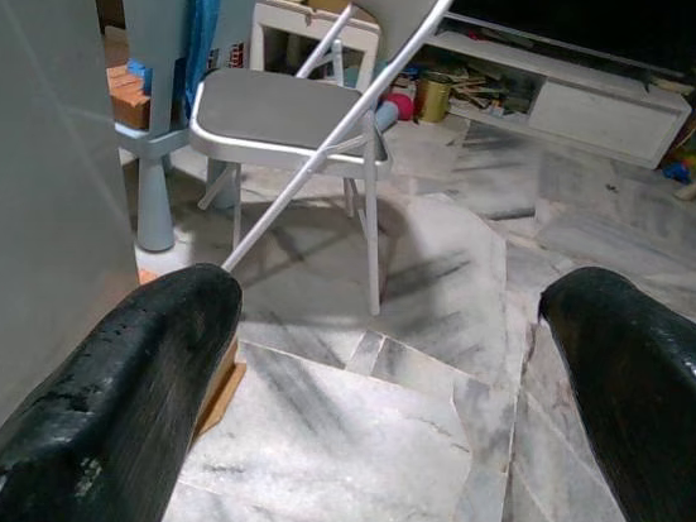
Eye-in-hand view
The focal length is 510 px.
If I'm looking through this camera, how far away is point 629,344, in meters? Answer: It's about 0.075 m away.
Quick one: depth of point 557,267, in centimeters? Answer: Somewhere near 136.7 cm.
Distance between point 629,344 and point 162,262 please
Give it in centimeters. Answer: Roughly 114.1 cm in a straight line.
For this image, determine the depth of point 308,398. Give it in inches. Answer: Maybe 36.9 in.
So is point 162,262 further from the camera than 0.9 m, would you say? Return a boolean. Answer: true
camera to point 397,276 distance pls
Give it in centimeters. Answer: Looks like 123.3 cm.
